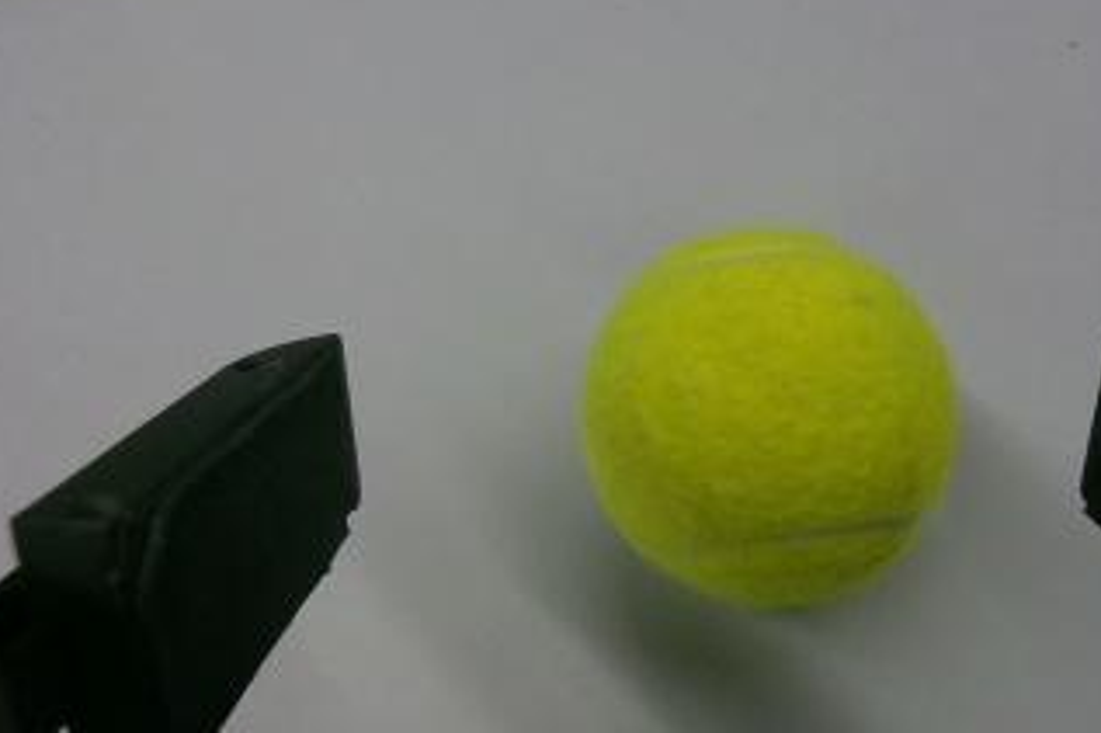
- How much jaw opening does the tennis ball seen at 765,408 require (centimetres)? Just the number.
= 5.7
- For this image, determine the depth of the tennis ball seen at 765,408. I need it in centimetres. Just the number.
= 10.6
